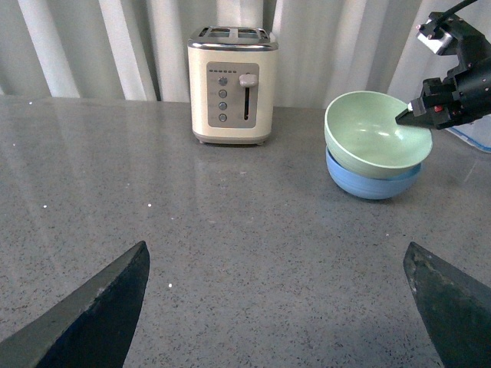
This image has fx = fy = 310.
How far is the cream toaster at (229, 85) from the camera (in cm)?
52.0
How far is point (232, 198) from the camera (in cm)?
44.0
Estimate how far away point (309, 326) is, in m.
0.274
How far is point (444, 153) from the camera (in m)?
0.602
